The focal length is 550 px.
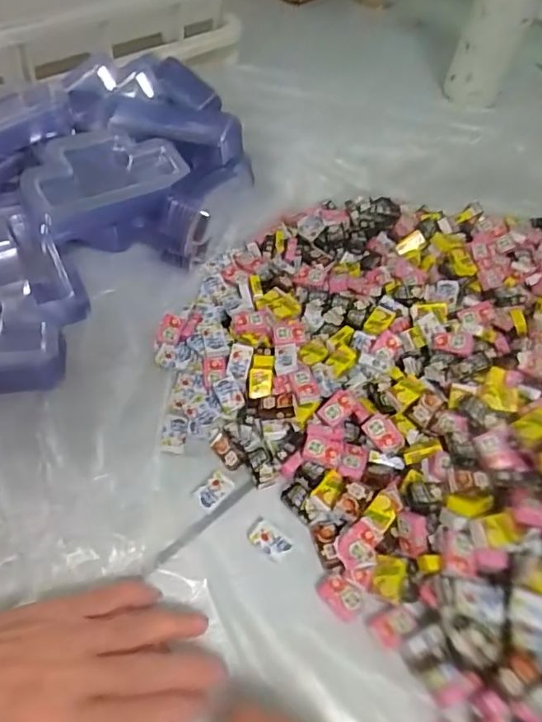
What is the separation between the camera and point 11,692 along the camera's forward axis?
271 millimetres

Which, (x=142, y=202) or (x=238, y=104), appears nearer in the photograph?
(x=142, y=202)

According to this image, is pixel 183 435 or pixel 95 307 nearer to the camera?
pixel 183 435

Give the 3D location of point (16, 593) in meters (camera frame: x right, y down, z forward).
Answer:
(-0.153, 0.139, 0.330)

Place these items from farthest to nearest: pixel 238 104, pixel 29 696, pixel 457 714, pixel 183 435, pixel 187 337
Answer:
pixel 238 104 > pixel 187 337 > pixel 183 435 > pixel 457 714 > pixel 29 696

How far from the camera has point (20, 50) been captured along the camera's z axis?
0.539 m

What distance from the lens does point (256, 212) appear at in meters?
0.530

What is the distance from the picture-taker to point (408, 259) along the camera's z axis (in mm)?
496

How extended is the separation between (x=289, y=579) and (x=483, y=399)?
179 millimetres

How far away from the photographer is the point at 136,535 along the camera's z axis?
1.154 feet

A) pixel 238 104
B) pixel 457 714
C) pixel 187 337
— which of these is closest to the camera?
pixel 457 714

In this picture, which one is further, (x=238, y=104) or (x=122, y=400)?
(x=238, y=104)

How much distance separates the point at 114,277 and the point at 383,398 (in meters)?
0.251

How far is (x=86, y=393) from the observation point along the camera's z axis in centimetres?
41.6

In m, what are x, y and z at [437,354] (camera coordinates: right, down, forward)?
(0.122, -0.006, 0.415)

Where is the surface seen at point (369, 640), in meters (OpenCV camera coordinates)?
(0.058, 0.167, 0.343)

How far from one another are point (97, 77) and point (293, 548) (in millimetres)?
482

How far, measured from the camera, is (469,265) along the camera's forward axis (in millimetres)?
473

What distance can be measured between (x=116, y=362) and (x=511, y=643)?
317mm

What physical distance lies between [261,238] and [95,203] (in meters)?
0.156

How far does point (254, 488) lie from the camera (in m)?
0.383

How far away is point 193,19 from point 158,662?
698mm

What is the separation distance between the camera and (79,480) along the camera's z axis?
0.372 metres
